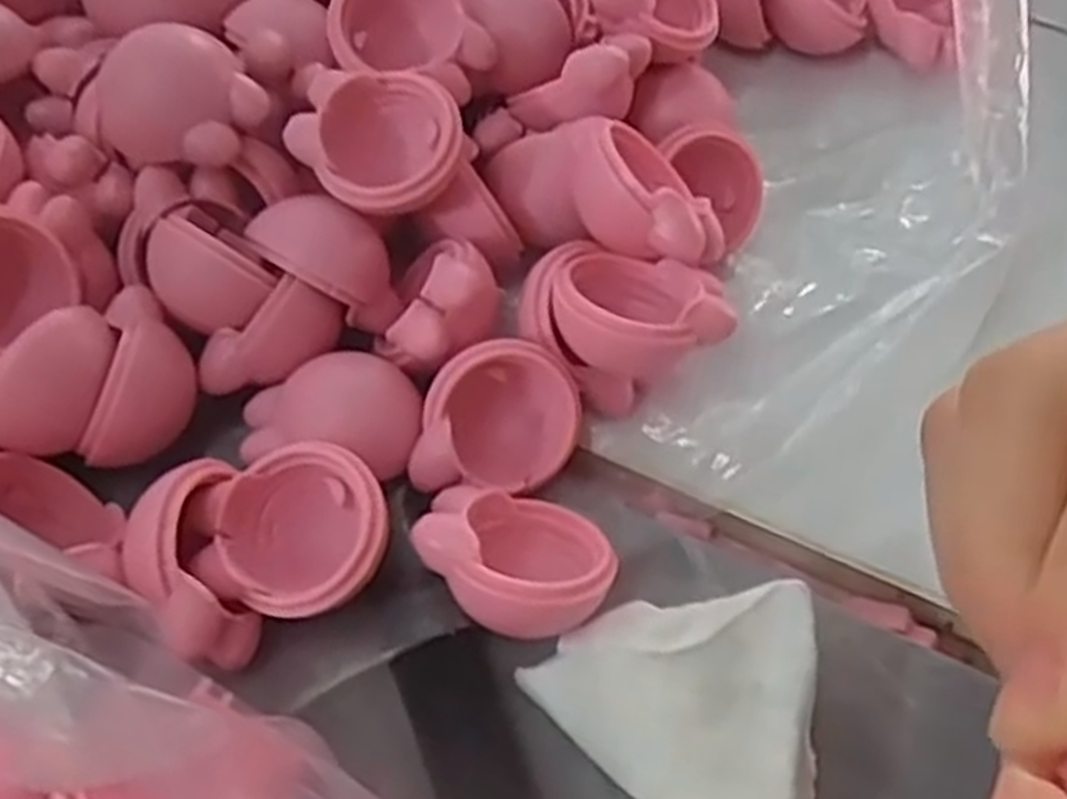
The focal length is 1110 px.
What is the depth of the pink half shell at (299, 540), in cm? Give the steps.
Edges: (185, 525), (388, 524)
True size ≈ 3.5 cm
Size in pixels = √((388 - 185)² + (525 - 524)²) = 203 px
Distance = focal length × true size / size in pixels = 1110 × 3.5 / 203 = 19.1 cm
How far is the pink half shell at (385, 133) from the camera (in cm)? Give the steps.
Edges: (284, 139), (465, 139)
True size ≈ 3.6 cm
Size in pixels = 465 - 284 = 181 px
Distance = focal length × true size / size in pixels = 1110 × 3.6 / 181 = 22.1 cm
